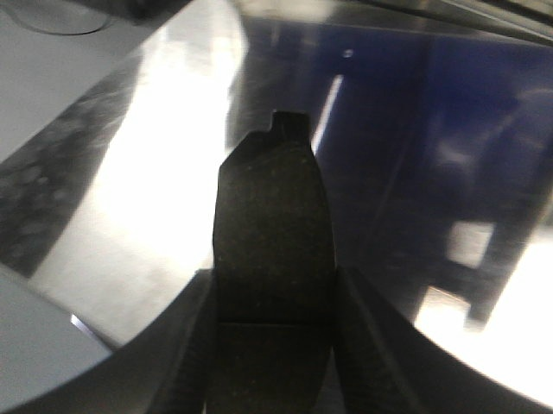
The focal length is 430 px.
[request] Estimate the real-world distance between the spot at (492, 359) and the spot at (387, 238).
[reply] 107 mm.
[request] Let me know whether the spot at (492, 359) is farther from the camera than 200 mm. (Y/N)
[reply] Y.
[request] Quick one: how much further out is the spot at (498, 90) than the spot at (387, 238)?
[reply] 122 mm.
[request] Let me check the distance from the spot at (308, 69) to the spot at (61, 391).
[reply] 454 mm.
